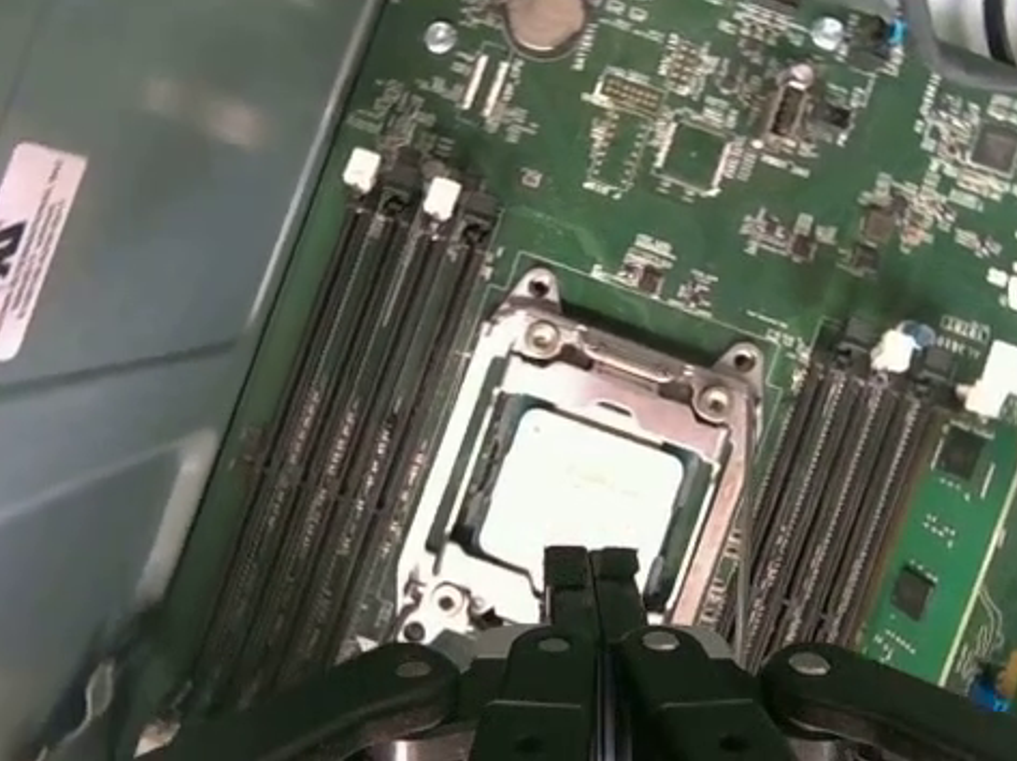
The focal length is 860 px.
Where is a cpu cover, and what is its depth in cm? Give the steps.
Pixel: (506, 379)
Edges: (441, 439), (741, 547)
Span in pixels = sqrt((741 - 441)^2 + (547 - 439)^2) = 319 px
Physical span: about 8.1 cm
Depth = focal length * physical span / span in pixels = 860 * 8.1 / 319 = 21.8 cm
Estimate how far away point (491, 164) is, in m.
0.22
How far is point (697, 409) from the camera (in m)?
0.21
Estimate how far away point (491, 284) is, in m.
0.22
